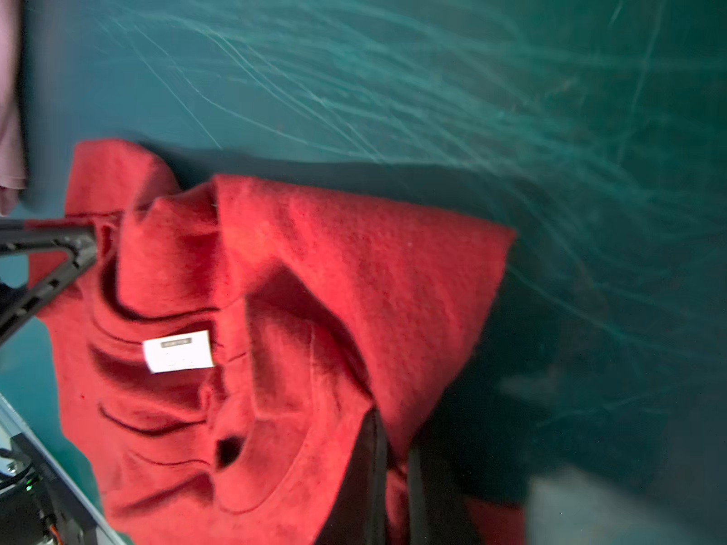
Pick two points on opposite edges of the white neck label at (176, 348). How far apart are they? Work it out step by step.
Real size ~ 1.4 cm
Opposite edges: (175, 335), (180, 370)
Size in pixels = sqrt((180 - 175)**2 + (370 - 335)**2) = 35 px
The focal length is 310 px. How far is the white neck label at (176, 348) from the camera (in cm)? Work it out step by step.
Depth = focal length * real size / size in pixels = 310 * 1.4 / 35 = 12.4 cm
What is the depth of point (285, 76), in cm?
11.1
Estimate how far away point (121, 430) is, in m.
0.14
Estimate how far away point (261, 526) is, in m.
0.12
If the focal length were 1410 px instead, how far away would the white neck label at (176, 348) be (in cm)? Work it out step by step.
Depth = focal length * real size / size in pixels = 1410 * 1.4 / 35 = 56.4 cm
